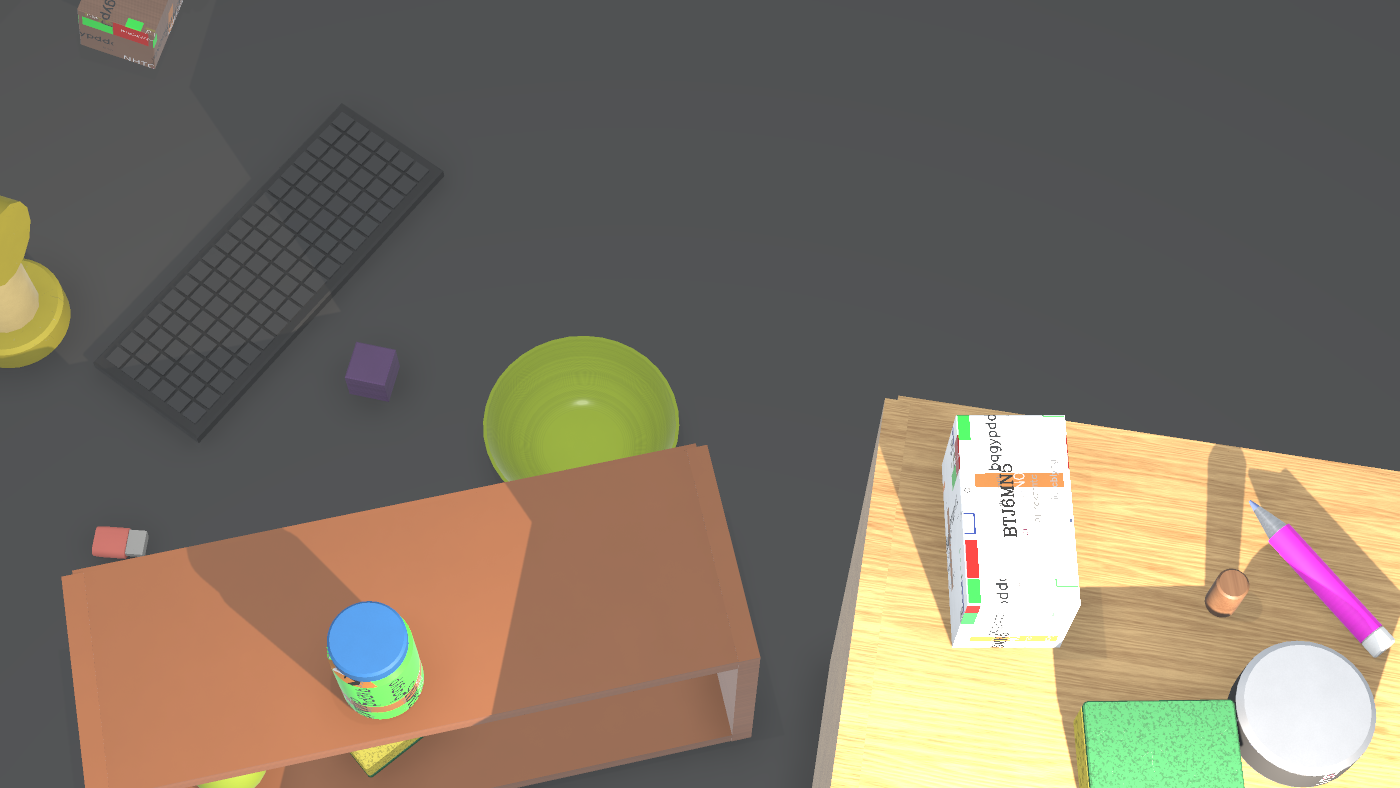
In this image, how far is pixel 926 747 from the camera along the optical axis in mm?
1358

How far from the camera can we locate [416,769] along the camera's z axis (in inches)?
74.70

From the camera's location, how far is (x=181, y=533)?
2006 mm

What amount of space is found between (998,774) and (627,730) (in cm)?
61.7

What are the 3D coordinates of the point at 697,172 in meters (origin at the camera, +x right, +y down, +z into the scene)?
(-0.002, -0.218, 2.174)

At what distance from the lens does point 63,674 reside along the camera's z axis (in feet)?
6.391

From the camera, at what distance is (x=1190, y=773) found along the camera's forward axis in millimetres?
1314

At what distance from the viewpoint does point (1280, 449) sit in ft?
6.741

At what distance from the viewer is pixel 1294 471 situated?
1440 mm

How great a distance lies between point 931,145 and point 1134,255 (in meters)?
0.228

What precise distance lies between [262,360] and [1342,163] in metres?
1.072

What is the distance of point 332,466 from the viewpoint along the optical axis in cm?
203.6

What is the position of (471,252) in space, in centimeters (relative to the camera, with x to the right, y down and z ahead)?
(-22.1, -13.7, 213.3)

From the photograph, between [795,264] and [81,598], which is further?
[795,264]

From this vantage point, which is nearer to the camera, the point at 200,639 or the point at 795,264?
the point at 200,639

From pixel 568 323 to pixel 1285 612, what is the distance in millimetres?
885

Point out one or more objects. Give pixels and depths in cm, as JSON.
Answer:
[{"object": "marker", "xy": [1324, 583], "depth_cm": 138.9}, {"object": "cube", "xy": [372, 371], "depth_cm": 203.5}]
